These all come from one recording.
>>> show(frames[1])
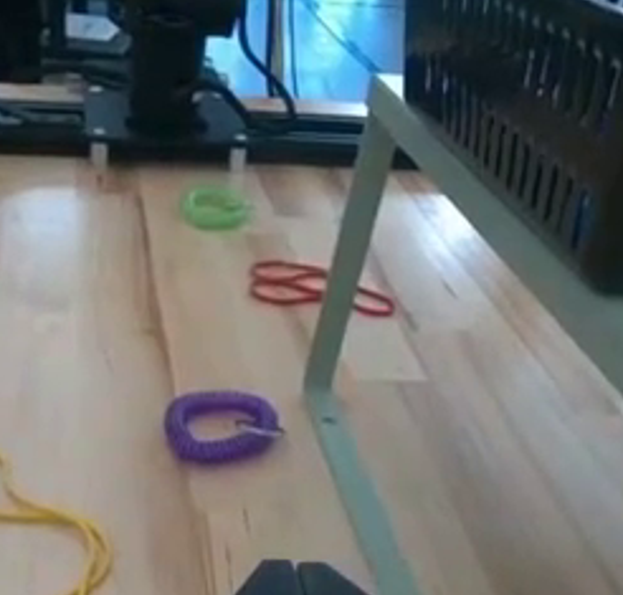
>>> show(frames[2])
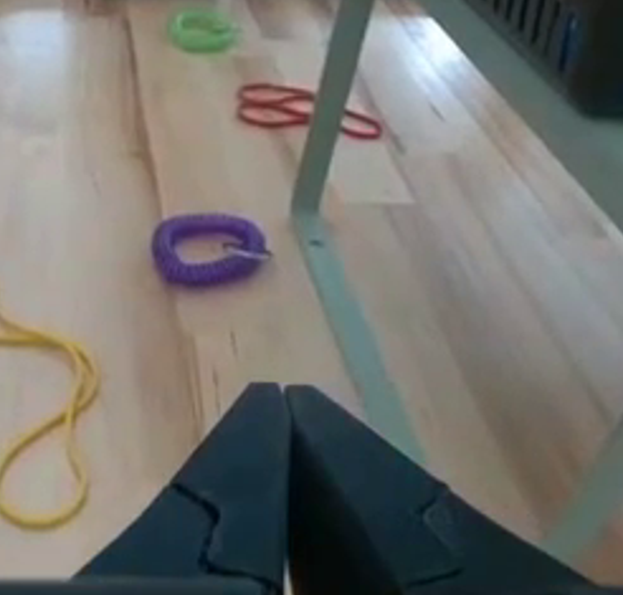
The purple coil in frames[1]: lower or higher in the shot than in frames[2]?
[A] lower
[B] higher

A

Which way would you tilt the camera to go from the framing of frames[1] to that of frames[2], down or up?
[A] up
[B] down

B

